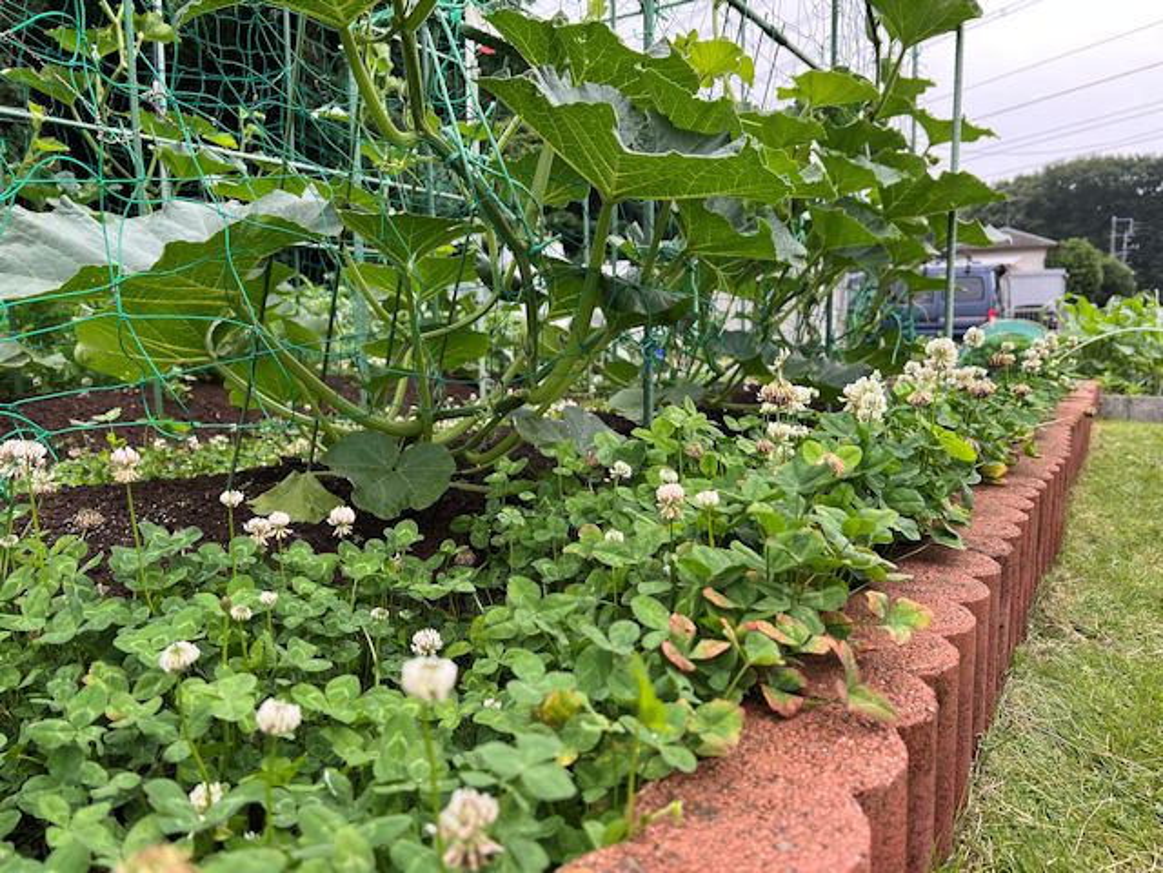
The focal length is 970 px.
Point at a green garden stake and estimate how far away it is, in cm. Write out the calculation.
Pixel: (953, 170)
Endpoints: (945, 333), (960, 28)
Span in the image = √((960 − 945)² + (333 − 28)²) = 305 px
Physical span ≈ 99.3 cm
Distance from the camera = focal length × physical span ÷ span in the image = 970 × 99.3 ÷ 305 = 315.8 cm
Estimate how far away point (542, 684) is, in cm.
122.1
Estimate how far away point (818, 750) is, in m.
1.228
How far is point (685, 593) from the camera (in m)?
1.378
